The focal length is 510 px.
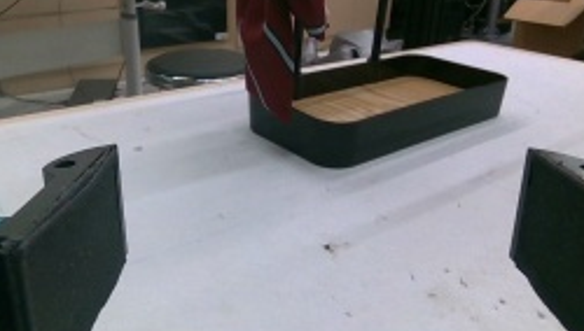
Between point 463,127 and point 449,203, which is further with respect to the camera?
point 463,127

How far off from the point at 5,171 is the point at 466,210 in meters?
0.260

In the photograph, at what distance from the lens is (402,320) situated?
19.4 cm

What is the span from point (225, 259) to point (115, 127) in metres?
0.179

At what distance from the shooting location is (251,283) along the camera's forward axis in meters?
0.209

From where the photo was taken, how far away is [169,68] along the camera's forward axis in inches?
51.92

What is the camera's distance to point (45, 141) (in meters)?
0.329

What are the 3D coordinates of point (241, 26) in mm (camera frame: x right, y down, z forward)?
(-30, -83, 300)

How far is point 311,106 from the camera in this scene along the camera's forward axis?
384 millimetres

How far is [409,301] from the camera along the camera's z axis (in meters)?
0.204

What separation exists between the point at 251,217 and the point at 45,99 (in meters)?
2.345

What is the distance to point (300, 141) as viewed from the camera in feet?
1.046

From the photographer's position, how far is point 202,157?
1.040 ft

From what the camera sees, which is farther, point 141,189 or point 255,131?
point 255,131

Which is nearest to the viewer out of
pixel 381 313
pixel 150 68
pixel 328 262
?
pixel 381 313

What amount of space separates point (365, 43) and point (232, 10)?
0.931 m

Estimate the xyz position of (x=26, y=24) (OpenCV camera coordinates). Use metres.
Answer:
(-1.199, -0.639, 2.214)

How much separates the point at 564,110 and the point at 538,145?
9.9cm

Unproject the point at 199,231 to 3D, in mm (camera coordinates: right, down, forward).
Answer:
(-44, 32, 241)

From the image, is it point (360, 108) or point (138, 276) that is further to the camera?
point (360, 108)

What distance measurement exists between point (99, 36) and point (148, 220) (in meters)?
1.811

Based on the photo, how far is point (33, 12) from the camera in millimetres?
2215

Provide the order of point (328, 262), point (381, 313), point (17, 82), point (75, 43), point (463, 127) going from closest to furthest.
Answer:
point (381, 313) < point (328, 262) < point (463, 127) < point (75, 43) < point (17, 82)
